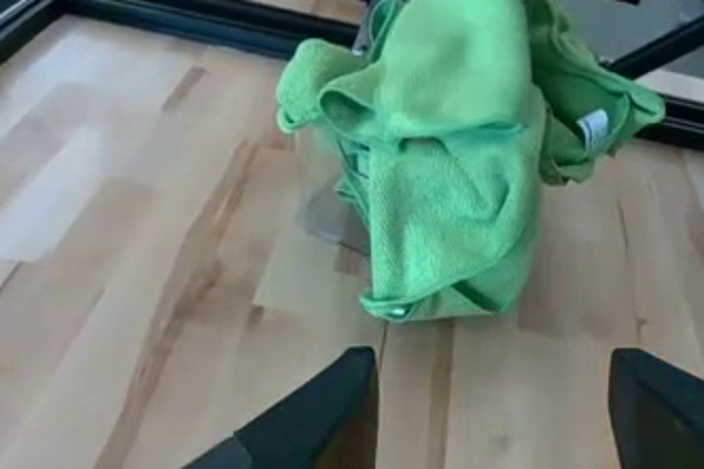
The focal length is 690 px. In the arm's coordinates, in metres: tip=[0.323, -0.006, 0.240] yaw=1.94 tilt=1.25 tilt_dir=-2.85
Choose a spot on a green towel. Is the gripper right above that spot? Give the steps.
Green towel: pixel (478, 111)
Going straight down, the gripper lands: below the picture
Gap right in the picture ≈ 0.031 m
Gap up in the picture ≈ 0.267 m
Picture right, in the arm's axes = (cos(yaw), sin(yaw)) = (cos(1.94), sin(1.94)) = (-0.361, 0.933)
Picture up, in the arm's axes = (-sin(yaw), cos(yaw)) = (-0.933, -0.361)
Move = gap right × picture right + gap up × picture up = 0.031 × (-0.361, 0.933) + 0.267 × (-0.933, -0.361) = (-0.260, -0.067) m
New position = tip + move = (0.323, -0.006) + (-0.260, -0.067) = (0.063, -0.073) m
Length of the move = √((-0.260)² + (-0.067)²) = 0.268 m
Lined up (within 0.02 m)? 0.268 ≥ 0.02, so no
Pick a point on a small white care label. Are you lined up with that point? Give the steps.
Small white care label: pixel (594, 122)
Going straight down, the gripper lands: below the picture
Gap right in the picture ≈ 0.115 m
Gap up in the picture ≈ 0.322 m
Picture right, in the arm's axes = (cos(yaw), sin(yaw)) = (cos(1.94), sin(1.94)) = (-0.361, 0.933)
Picture up, in the arm's axes = (-sin(yaw), cos(yaw)) = (-0.933, -0.361)
Move = gap right × picture right + gap up × picture up = 0.115 × (-0.361, 0.933) + 0.322 × (-0.933, -0.361) = (-0.342, -0.009) m
New position = tip + move = (0.323, -0.006) + (-0.342, -0.009) = (-0.019, -0.015) m
Length of the move = √((-0.342)² + (-0.009)²) = 0.342 m
Lined up (within 0.02 m)? 0.342 ≥ 0.02, so no
